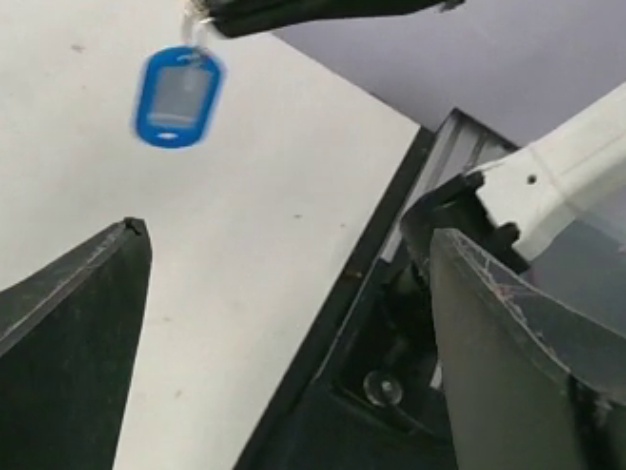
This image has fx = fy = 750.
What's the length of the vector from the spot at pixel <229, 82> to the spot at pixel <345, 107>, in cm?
Estimated: 12.5cm.

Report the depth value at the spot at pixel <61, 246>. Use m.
0.548m from the camera.

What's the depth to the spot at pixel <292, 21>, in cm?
The camera is 18.9cm from the spot at pixel <292, 21>.

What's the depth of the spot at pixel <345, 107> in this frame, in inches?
I'd estimate 30.2in.

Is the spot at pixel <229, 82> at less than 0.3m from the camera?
Nope.

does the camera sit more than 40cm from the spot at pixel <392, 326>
Yep.

